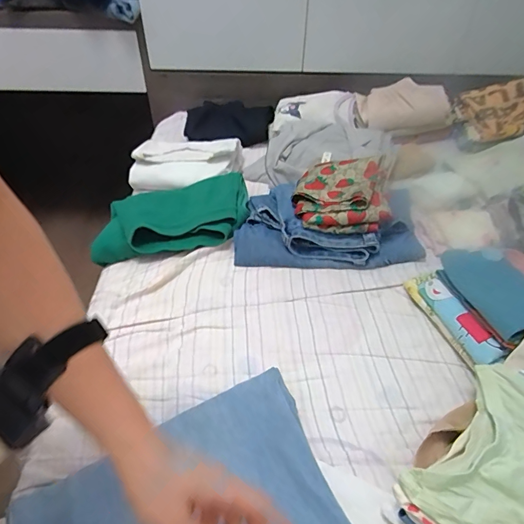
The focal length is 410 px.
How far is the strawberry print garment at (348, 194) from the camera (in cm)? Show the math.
Endpoints: (292, 200), (387, 201)
Real size ~ 17.4 cm
Size in pixels = sqrt((387 - 292)**2 + (201 - 200)**2) = 95 px
Depth = focal length * real size / size in pixels = 410 * 17.4 / 95 = 75.1 cm
